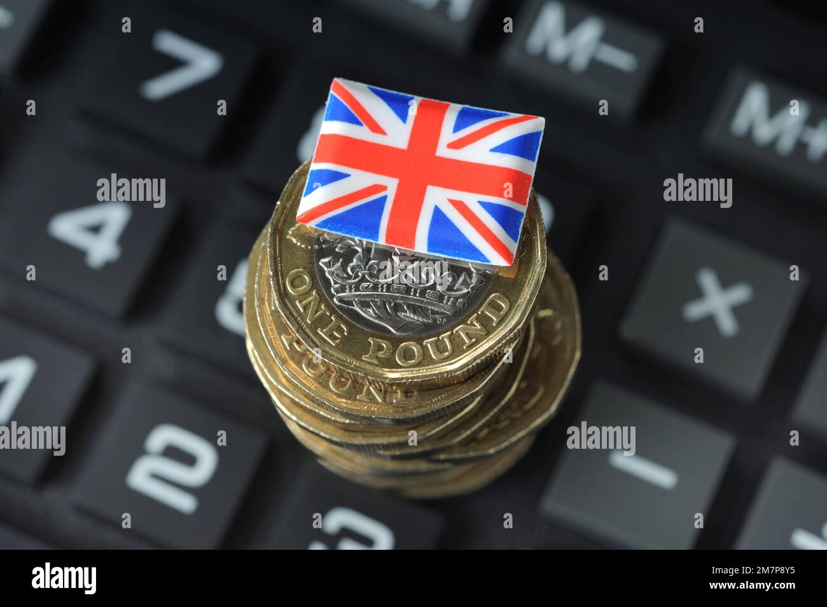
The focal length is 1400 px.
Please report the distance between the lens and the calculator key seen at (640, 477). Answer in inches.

around 5.8 in

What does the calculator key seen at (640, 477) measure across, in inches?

around 0.6 in

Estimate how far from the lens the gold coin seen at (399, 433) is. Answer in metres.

around 0.122 m

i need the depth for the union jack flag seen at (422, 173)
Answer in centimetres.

around 11.8 cm

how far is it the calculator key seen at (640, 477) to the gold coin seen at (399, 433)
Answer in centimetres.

around 3.7 cm

